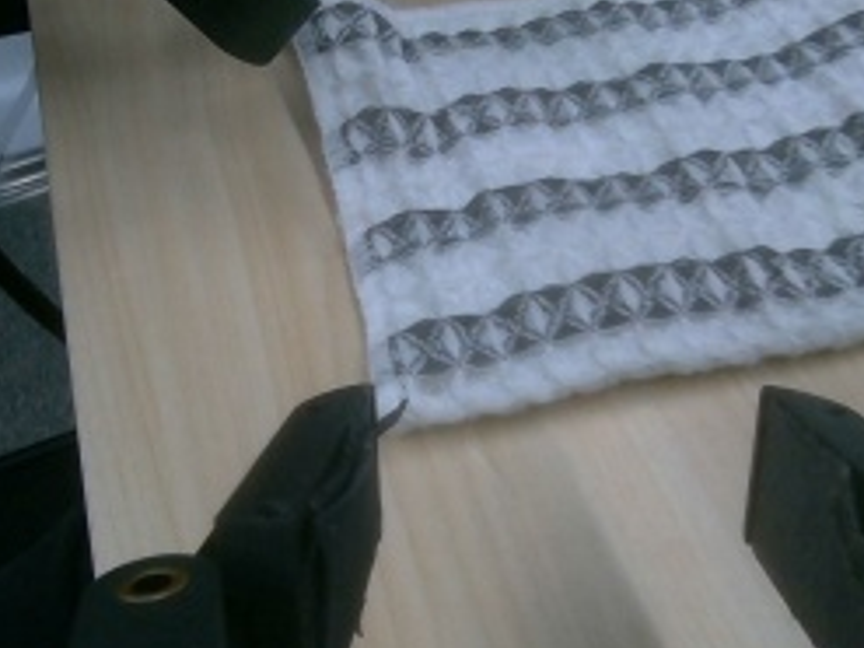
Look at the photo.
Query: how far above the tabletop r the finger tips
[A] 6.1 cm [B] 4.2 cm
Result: [B] 4.2 cm
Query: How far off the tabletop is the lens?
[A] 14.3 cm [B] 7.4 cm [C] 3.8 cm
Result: [A] 14.3 cm
